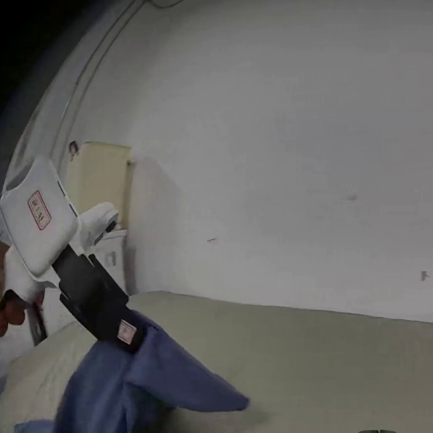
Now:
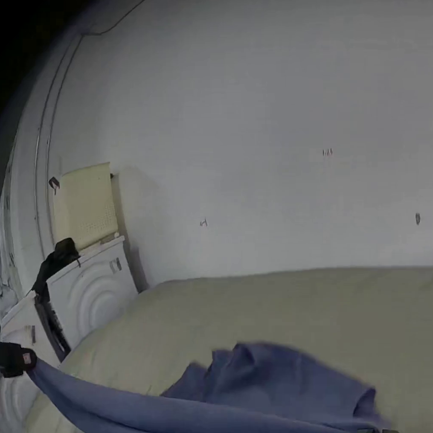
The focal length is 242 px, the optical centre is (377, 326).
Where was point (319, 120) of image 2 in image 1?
[348, 165]
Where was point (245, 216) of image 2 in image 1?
[256, 243]
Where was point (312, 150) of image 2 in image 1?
[336, 193]
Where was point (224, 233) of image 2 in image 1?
[231, 256]
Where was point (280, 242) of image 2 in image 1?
[287, 277]
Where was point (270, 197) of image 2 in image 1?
[286, 230]
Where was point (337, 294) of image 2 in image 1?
[347, 339]
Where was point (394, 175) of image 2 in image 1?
[408, 232]
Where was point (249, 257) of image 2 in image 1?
[252, 285]
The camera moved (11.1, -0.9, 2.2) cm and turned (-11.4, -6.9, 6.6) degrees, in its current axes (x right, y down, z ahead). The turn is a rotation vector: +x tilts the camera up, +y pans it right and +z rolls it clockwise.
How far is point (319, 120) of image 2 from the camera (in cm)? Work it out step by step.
Match in image 1: (348, 165)
Lens distortion: too large to triangulate
Depth by eye ≈ 67.6 cm
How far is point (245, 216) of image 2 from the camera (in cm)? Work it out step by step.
Match in image 1: (256, 243)
Lens distortion: too large to triangulate
Depth by eye ≈ 87.3 cm
